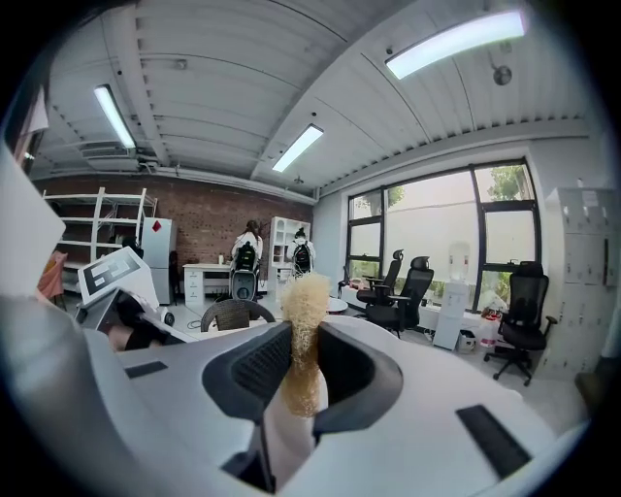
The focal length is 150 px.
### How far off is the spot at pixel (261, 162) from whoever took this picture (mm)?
2486 mm

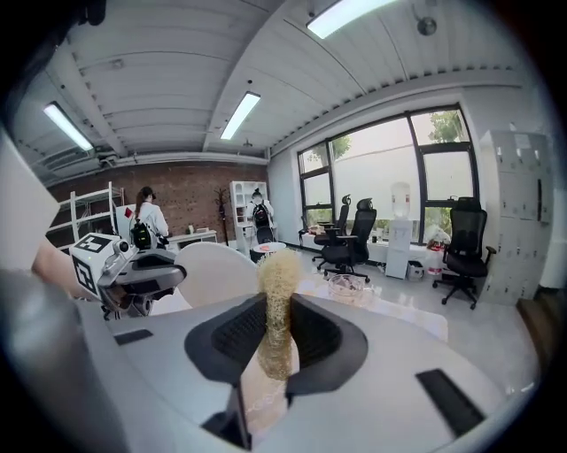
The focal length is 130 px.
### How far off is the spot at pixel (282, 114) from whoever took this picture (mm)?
2092 mm

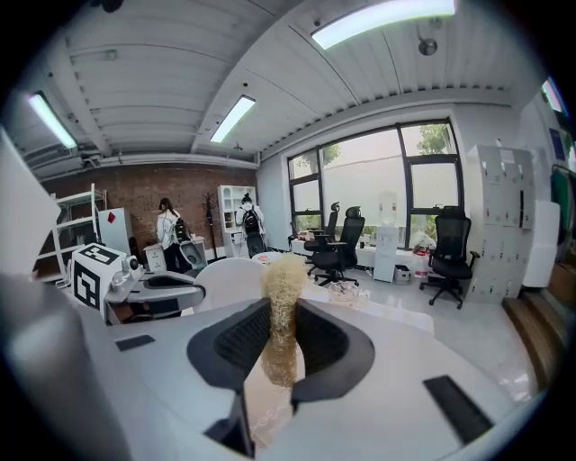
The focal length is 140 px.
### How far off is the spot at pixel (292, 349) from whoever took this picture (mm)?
96 mm

